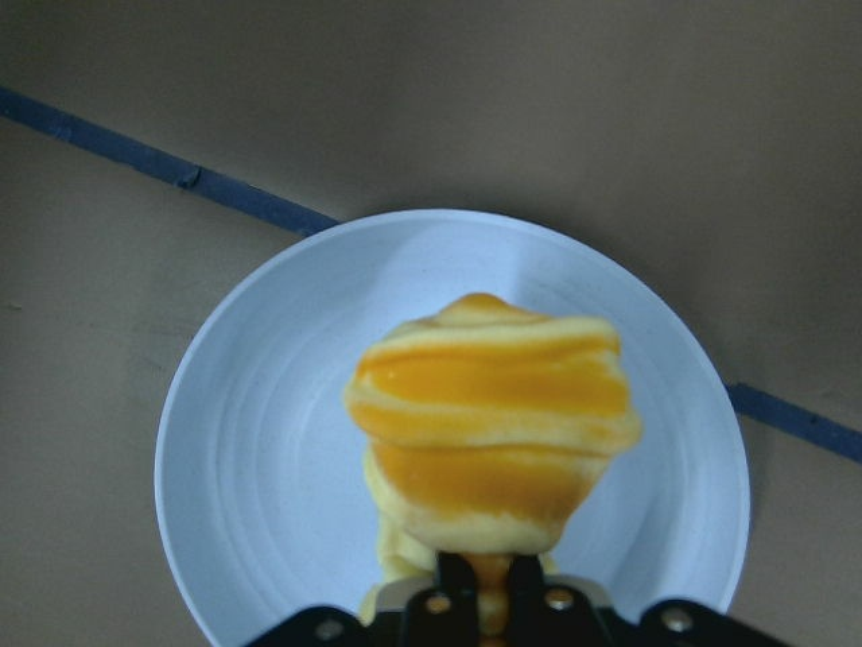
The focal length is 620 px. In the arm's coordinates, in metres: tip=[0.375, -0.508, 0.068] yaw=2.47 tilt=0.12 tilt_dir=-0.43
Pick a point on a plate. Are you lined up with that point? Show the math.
Plate: at (267, 515)
Where the gripper would land: (481, 553)
Gap right in the picture ≈ -0.084 m
Gap up in the picture ≈ -0.022 m (measured parallel to the ground, though from here the point appears above the landing spot)
Picture right, in the arm's axes = (cos(yaw), sin(yaw)) = (cos(2.47), sin(2.47)) = (-0.783, 0.622)
Picture up, in the arm's axes = (-sin(yaw), cos(yaw)) = (-0.622, -0.783)
Move = gap right · picture right + gap up · picture up = -0.084 · (-0.783, 0.622) + (-0.022) · (-0.622, -0.783) = (0.079, -0.035) m
New position = tip + move = (0.375, -0.508) + (0.079, -0.035) = (0.454, -0.543) m
Distance to move = √(0.079² + (-0.035)²) = 0.086 m
Lined up (within 0.02 m)? 0.086 ≥ 0.02, so no
